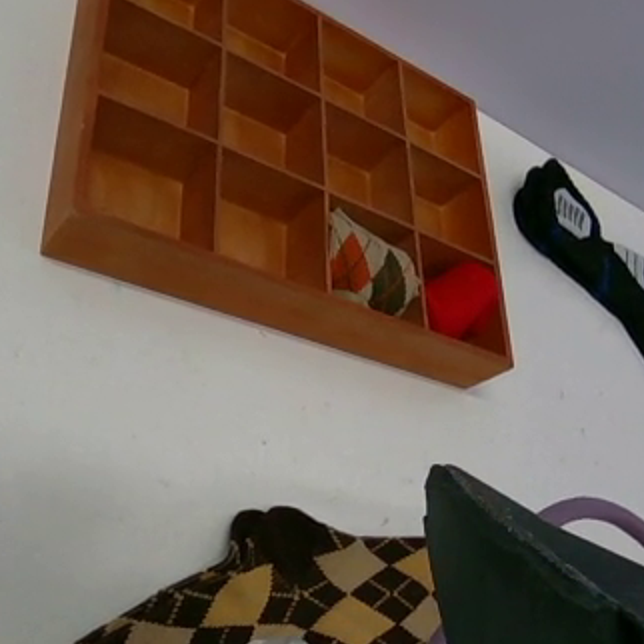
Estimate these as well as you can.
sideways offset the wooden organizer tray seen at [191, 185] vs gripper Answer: left 27 mm
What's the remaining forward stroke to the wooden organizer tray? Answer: roughly 342 mm
